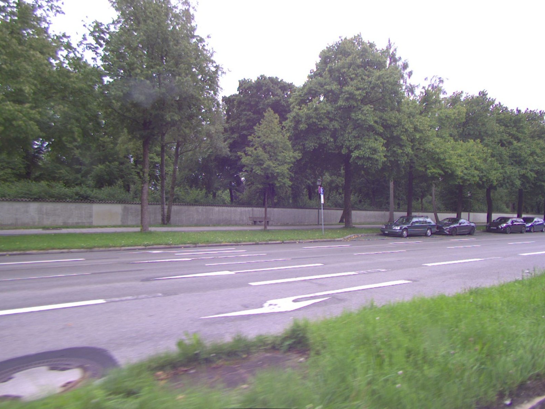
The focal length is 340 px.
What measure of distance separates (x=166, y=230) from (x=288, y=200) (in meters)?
22.1

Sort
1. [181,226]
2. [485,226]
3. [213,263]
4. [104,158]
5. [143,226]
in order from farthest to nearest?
[104,158] > [485,226] > [181,226] > [143,226] > [213,263]

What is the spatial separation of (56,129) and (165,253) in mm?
8656

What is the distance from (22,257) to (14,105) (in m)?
5.54

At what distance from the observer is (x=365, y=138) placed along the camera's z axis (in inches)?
876

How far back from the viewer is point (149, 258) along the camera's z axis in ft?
33.1

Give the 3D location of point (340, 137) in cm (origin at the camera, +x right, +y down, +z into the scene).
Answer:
(467, -441, 2320)

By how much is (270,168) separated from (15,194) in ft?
60.8

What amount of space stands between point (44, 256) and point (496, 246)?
57.4 feet

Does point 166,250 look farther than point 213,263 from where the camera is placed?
Yes

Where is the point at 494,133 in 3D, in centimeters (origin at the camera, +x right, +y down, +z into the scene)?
(2177, -667, 3373)

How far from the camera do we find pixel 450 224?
2725 cm

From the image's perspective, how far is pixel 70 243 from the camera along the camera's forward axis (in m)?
13.0

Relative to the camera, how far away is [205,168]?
3712 centimetres

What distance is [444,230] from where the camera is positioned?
2713cm

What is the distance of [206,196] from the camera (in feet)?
107

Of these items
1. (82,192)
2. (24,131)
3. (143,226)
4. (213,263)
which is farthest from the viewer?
(82,192)

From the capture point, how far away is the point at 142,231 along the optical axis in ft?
56.7

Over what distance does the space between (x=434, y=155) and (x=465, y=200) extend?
35.8 metres

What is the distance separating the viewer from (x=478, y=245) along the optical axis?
50.7 feet

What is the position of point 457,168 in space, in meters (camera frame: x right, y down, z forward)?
(14.44, -2.68, 26.64)

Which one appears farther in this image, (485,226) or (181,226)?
(485,226)
